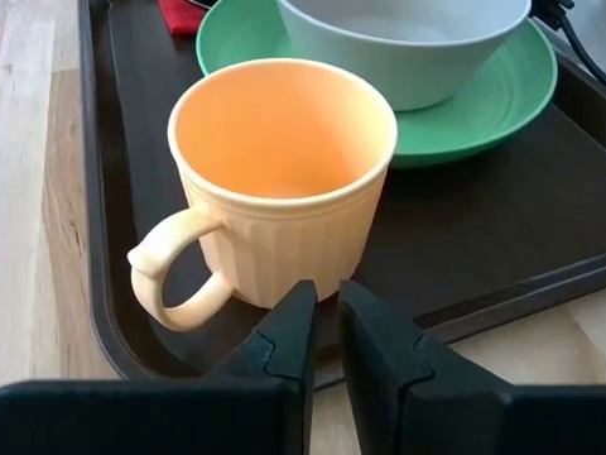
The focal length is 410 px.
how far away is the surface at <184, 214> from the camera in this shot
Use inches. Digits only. 5.7
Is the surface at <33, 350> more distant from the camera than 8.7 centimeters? yes
